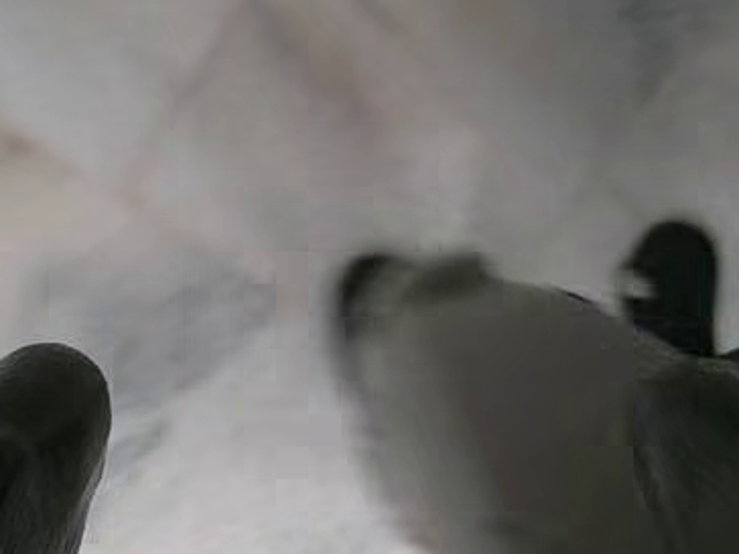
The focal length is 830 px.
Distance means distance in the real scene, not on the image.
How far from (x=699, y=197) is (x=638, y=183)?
46mm

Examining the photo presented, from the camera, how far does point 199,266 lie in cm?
57.7

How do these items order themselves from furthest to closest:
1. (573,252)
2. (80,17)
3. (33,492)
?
(573,252)
(80,17)
(33,492)

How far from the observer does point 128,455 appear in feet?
1.919

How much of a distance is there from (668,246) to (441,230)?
164 mm

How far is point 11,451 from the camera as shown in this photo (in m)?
0.070

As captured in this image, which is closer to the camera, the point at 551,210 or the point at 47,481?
the point at 47,481

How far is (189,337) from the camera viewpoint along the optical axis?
1.907ft

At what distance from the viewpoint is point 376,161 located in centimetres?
58.1

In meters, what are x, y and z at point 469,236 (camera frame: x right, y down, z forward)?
(0.070, -0.028, 0.593)

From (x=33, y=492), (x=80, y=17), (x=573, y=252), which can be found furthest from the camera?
(x=573, y=252)

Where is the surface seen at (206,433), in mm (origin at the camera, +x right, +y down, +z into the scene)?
(-119, 113, 589)

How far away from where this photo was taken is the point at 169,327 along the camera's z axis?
1.901 feet

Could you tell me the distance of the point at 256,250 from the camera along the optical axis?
1.901 ft

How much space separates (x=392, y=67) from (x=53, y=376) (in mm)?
512

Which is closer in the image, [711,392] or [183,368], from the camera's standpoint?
[711,392]

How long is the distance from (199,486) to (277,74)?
11.69 inches

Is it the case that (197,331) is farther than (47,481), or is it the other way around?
(197,331)

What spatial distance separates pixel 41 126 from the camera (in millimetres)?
558

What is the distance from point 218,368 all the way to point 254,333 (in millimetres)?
36

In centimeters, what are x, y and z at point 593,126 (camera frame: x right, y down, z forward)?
(15.4, -10.3, 59.4)

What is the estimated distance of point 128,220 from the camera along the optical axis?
1.867ft

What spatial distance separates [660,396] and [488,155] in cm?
50.3
